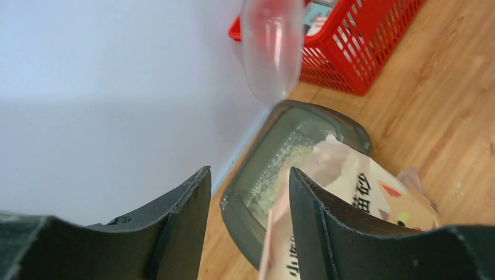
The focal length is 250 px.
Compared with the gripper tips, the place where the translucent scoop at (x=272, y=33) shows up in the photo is higher.
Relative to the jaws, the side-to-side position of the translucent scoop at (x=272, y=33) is 0.8 inches right.
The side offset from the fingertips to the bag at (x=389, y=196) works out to 7.0 inches right.
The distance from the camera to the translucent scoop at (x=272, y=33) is 9.5 inches.
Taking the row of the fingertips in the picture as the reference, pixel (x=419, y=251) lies below it.
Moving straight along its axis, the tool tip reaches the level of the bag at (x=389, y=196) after 2.7 inches.
